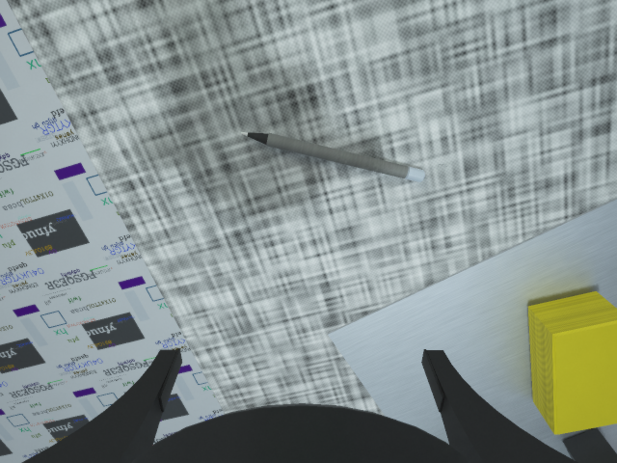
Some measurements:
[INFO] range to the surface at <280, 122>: 23.0 cm
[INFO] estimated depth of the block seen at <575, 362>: 26.3 cm
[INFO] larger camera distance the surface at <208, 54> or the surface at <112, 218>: The surface at <112, 218>
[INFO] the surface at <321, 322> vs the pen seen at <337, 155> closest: The pen seen at <337, 155>
